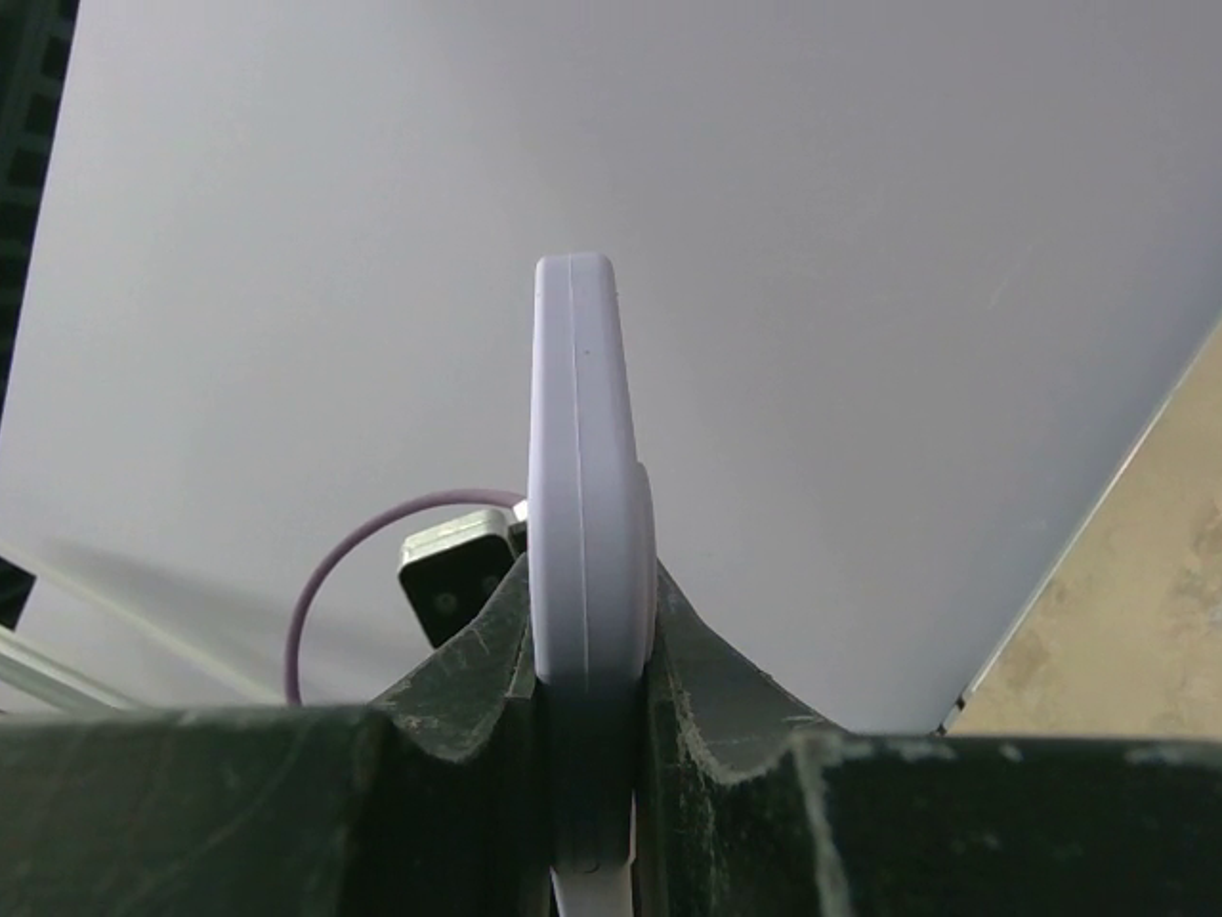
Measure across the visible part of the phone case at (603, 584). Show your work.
Real size ~ 1.5 cm
Endpoints: (529, 589), (657, 582)
Size in the image = sqrt((657 - 529)**2 + (589 - 582)**2) = 128 px
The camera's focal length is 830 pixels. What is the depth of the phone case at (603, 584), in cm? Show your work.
Depth = focal length * real size / size in the image = 830 * 1.5 / 128 = 9.7 cm
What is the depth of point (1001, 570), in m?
0.685
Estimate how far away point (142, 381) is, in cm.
78.8
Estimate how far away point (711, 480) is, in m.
0.705
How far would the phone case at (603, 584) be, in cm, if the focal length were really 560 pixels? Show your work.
Depth = focal length * real size / size in the image = 560 * 1.5 / 128 = 6.6 cm
